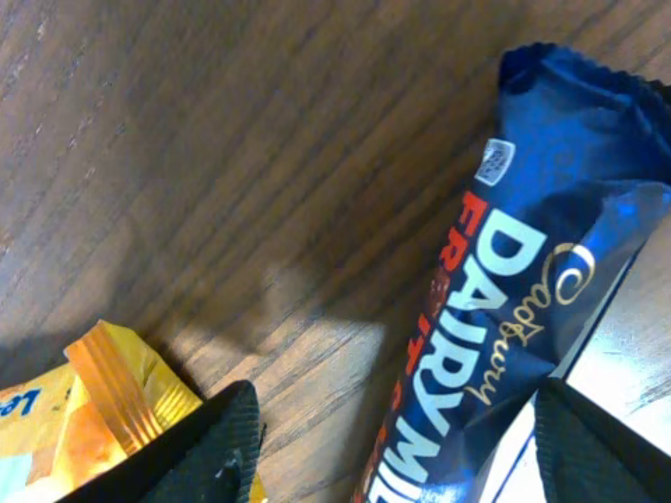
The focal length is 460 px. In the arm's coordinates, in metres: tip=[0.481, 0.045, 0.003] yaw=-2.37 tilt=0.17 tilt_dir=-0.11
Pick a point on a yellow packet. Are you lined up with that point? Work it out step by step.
Yellow packet: at (48, 433)
Where the gripper would land: (389, 416)
Offset right in the image ≈ -0.070 m
Offset up in the image ≈ -0.003 m
Image right, in the arm's axes = (cos(yaw), sin(yaw)) = (cos(-2.37), sin(-2.37)) = (-0.717, -0.697)
Image up, in the arm's axes = (-sin(yaw), cos(yaw)) = (0.697, -0.717)
Move = offset right * image right + offset up * image up = -0.070 * (-0.717, -0.697) + (-0.003) * (0.697, -0.717) = (0.048, 0.051) m
New position = tip + move = (0.481, 0.045) + (0.048, 0.051) = (0.529, 0.096) m
Distance to move = sqrt(0.048^2 + 0.051^2) = 0.070 m
Lined up (within 0.02 m)? 0.070 >= 0.02, so no
